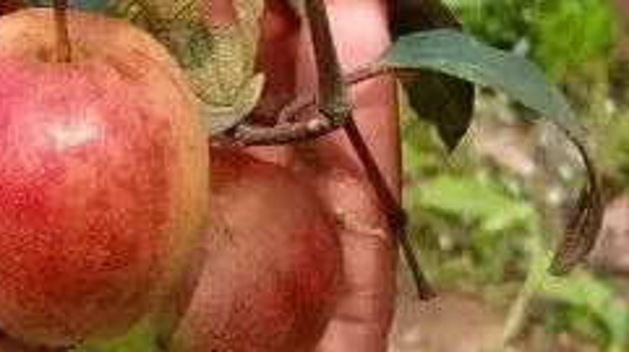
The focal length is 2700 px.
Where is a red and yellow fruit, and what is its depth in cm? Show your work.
Position in the image: (63, 176)
Edge pixels: (48, 11), (71, 342)
Size in the image = √((71 - 48)² + (342 - 11)²) = 332 px
Real size ≈ 4.4 cm
Depth = focal length × real size / size in the image = 2700 × 4.4 / 332 = 35.8 cm
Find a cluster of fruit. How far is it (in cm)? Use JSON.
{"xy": [43, 329], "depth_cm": 36.5}
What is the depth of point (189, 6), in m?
0.388
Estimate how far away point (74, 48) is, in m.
0.362
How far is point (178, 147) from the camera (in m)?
0.358
